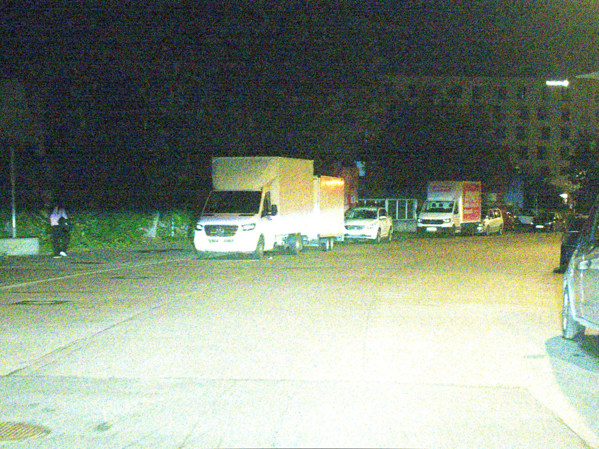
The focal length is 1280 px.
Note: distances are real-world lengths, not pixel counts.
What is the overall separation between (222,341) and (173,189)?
1184 inches

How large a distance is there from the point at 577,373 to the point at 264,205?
27.4 metres

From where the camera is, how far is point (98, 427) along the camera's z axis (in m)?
9.24

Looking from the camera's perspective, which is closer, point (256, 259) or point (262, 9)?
point (256, 259)

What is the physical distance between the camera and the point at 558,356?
582 inches

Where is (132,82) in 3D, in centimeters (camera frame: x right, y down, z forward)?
(-542, -459, 4158)

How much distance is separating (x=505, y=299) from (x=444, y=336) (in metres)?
8.52

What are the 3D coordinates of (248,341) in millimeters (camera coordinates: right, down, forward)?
(-617, 1397, 15494)

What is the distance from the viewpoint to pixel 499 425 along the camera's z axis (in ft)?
31.6

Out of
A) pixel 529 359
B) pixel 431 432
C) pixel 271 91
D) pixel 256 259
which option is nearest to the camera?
pixel 431 432

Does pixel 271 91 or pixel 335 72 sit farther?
pixel 335 72

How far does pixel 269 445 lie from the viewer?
339 inches

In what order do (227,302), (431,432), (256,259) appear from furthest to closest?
(256,259) > (227,302) > (431,432)

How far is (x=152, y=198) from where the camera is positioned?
4507 cm

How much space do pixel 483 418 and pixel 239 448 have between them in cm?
226

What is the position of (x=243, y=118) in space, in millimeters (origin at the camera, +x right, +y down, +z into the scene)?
(-2040, -3832, 46636)

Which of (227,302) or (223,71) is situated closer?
(227,302)

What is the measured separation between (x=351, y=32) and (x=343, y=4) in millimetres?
3685

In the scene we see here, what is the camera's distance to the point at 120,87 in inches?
1830

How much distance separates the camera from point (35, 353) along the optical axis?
1408cm

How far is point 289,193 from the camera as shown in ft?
131

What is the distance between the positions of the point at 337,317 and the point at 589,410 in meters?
8.84

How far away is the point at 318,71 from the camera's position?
5497 cm
